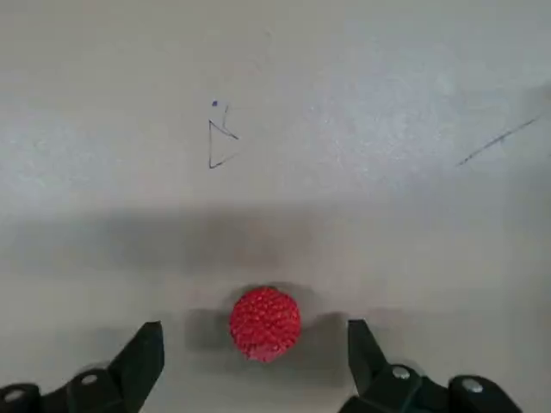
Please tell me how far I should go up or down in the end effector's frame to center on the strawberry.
up by 7 mm
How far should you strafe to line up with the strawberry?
right by 4 mm
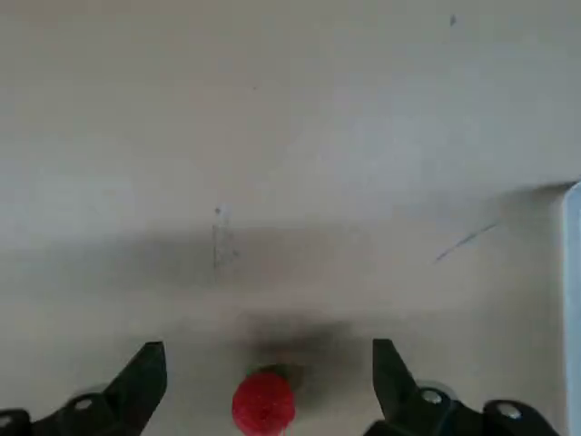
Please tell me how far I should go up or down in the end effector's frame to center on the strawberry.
down by 32 mm
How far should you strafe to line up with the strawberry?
left by 5 mm
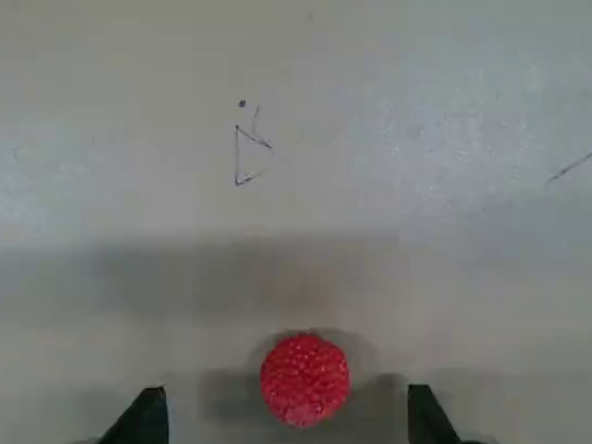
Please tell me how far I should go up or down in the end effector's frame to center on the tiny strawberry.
up by 10 mm
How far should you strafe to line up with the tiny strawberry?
right by 6 mm
